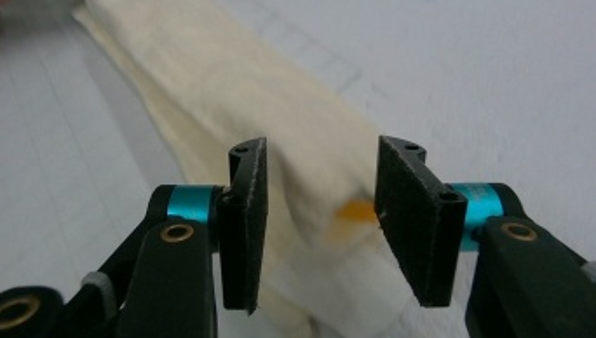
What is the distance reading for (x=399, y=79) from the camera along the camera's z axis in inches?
7.35

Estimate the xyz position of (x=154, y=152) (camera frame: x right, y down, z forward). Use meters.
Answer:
(-0.077, -0.009, 0.199)

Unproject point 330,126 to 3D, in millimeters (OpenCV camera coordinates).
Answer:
(15, -20, 175)

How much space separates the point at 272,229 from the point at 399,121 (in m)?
0.075

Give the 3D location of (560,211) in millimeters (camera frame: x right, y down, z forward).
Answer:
(93, 15, 139)

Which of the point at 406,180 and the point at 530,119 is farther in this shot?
the point at 530,119

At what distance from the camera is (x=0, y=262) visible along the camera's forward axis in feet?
0.603

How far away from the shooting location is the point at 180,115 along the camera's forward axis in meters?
0.207

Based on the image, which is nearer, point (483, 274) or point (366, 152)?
point (483, 274)

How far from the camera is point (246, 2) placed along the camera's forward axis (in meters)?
0.251

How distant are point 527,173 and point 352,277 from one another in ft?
0.257

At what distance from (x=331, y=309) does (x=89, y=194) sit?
13.8cm

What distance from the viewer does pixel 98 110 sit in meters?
0.228

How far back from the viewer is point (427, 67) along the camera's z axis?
0.187m

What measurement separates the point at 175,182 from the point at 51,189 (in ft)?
0.251

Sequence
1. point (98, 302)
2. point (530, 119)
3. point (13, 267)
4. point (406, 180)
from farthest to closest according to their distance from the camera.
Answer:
1. point (13, 267)
2. point (530, 119)
3. point (406, 180)
4. point (98, 302)

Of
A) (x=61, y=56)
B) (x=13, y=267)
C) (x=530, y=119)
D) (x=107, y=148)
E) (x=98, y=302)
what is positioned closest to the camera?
(x=98, y=302)

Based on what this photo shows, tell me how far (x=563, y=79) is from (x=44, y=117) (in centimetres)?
28.9

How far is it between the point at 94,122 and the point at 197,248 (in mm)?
195

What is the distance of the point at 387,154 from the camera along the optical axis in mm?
100

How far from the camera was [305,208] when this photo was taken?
14.9 cm

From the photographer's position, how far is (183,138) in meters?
0.199
